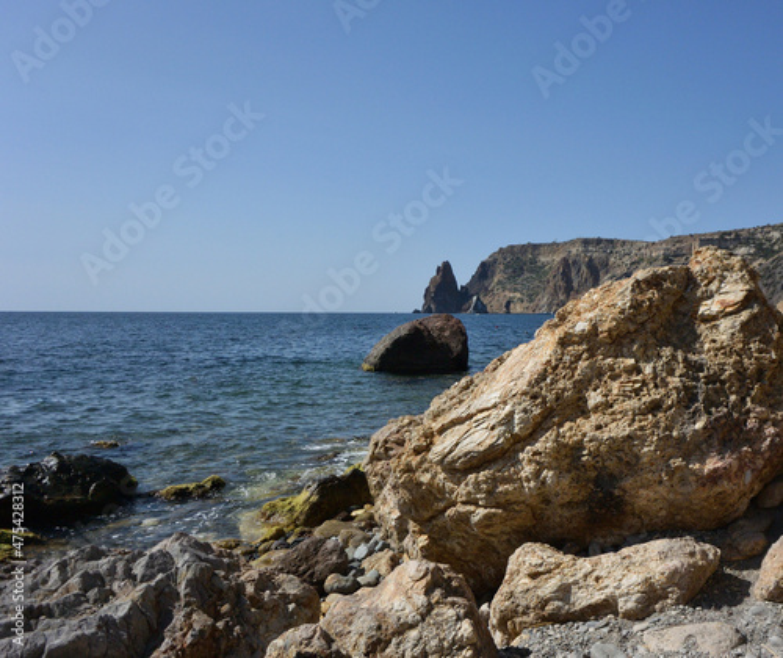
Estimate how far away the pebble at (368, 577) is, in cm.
753.9
